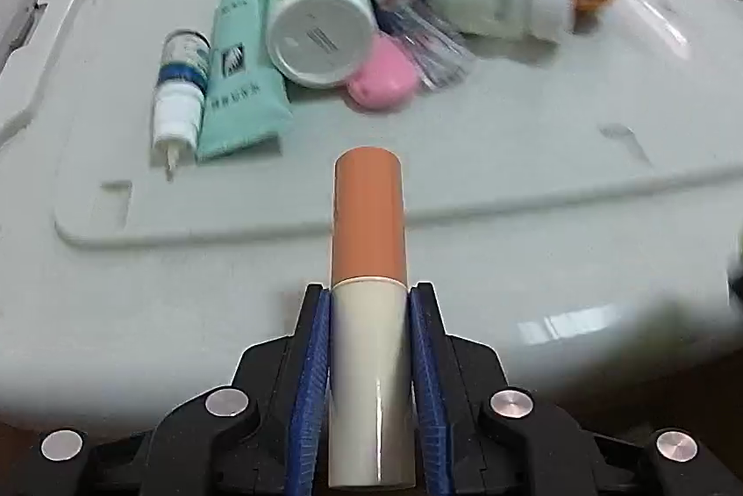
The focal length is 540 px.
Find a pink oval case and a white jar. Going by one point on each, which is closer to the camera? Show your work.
Pink oval case: at (382, 72), depth ~ 23.7 cm
White jar: at (320, 15), depth ~ 21.4 cm
Compare the depths: 21.4 < 23.7
Closer to the camera: white jar
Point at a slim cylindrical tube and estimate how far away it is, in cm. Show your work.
Position in the image: (368, 305)
Opposite edges: (332, 318), (406, 318)
Apparent size = 406 - 332 = 74 px
Real size ~ 1.6 cm
Distance = focal length * real size / apparent size = 540 * 1.6 / 74 = 11.7 cm
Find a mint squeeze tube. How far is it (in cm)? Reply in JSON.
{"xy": [242, 77], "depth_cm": 22.5}
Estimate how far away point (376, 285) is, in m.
0.116
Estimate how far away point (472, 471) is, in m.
0.070
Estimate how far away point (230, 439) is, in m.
0.072
